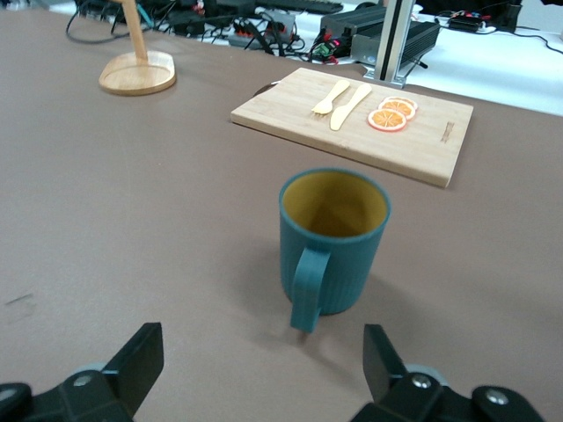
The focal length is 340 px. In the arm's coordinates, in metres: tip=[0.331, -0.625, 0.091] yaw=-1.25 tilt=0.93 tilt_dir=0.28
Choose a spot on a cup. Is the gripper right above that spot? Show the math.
Cup: at (332, 242)
Going straight down, the gripper lands at: (265, 414)
Error right in the picture ~ 0.044 m
Error up in the picture ~ 0.075 m
Picture right, in the arm's axes = (cos(yaw), sin(yaw)) = (cos(-1.25), sin(-1.25)) = (0.315, -0.949)
Picture up, in the arm's axes = (-sin(yaw), cos(yaw)) = (0.949, 0.315)
Move = error right * picture right + error up * picture up = 0.044 * (0.315, -0.949) + 0.075 * (0.949, 0.315) = (0.085, -0.018) m
Target = tip + move = (0.331, -0.625) + (0.085, -0.018) = (0.416, -0.643) m
Length of the move = sqrt(0.085**2 + (-0.018)**2) = 0.087 m
Lined up (within 0.02 m)? 0.087 >= 0.02, so no
